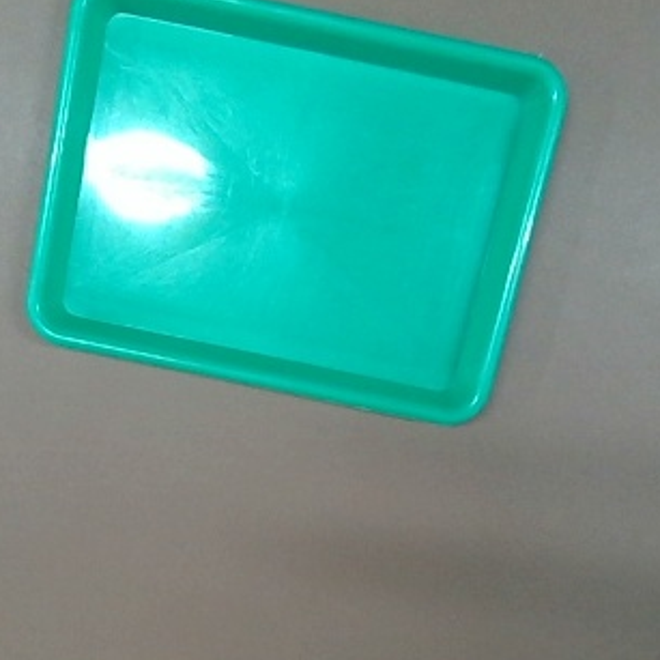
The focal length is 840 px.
[request] How far is the green tray at [295, 203] from where the picture was taken (centimetres)?
[reply] 59.7
[request] For my lab report, what is the width of the green tray at [295, 203] (centimetres)?
[reply] 33.8
